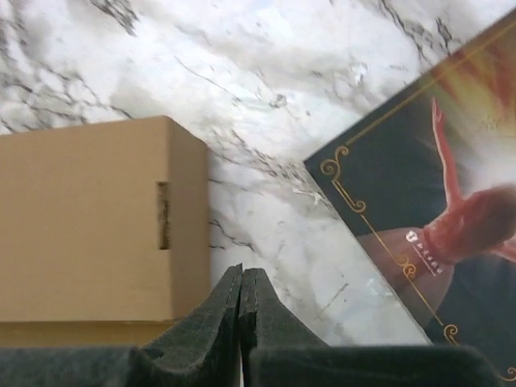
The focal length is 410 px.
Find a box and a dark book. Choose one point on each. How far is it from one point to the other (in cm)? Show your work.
Box: pixel (73, 224), depth ≈ 18.8 cm
Dark book: pixel (460, 185), depth ≈ 19.5 cm
Offset in the image plane ≈ 18.4 cm
Depth offset = 19.5 - 18.8 = 0.7 cm
Total distance = √(offset in the image plane² + depth offset²) = √(18.4² + 0.7²) = 18.4 cm
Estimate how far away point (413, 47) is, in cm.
21.3
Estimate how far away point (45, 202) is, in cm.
19.1
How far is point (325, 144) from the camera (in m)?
0.21
